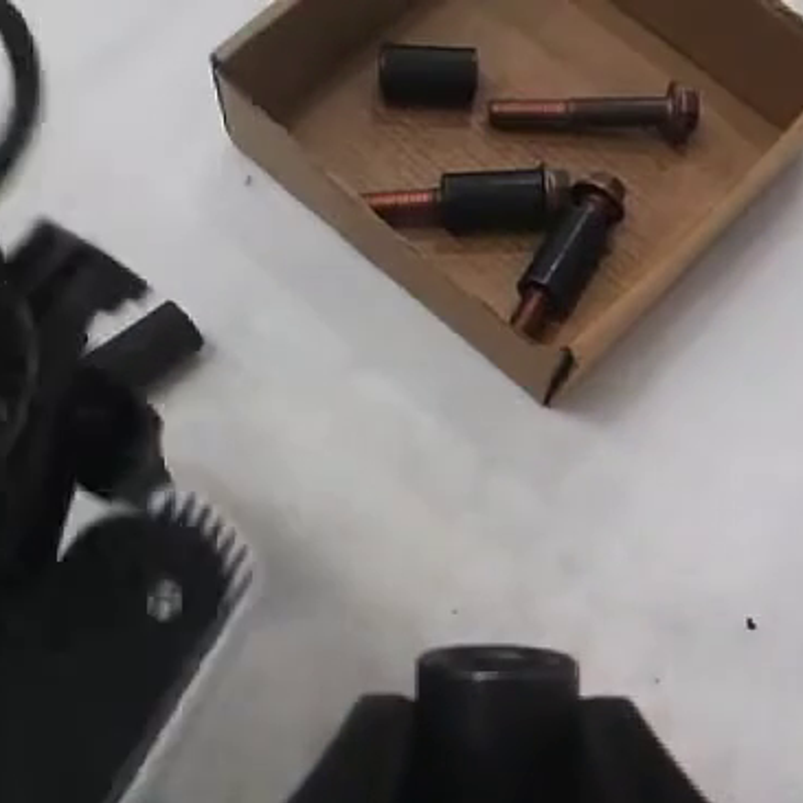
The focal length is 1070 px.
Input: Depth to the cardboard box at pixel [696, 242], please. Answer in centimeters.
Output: 33 centimeters
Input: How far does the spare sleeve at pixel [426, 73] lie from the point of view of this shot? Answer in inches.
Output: 15 inches
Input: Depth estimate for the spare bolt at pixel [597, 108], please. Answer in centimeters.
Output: 38 centimeters
